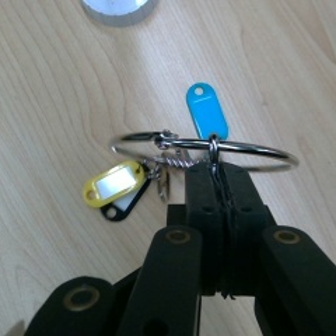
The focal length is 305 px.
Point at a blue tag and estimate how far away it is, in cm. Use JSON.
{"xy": [207, 112], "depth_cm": 21.7}
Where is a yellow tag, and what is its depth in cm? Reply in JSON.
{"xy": [114, 184], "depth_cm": 21.2}
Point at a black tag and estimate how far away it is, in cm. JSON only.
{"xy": [125, 204], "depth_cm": 21.6}
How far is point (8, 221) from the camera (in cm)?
21.4
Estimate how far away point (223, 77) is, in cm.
22.4
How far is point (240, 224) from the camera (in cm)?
8.0
